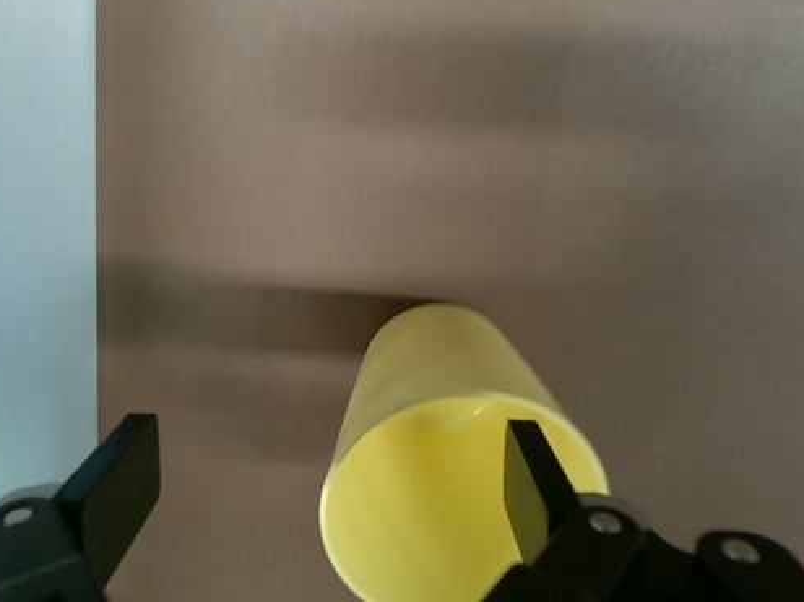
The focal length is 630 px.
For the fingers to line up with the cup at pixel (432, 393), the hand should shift 2.6 centimetres right.
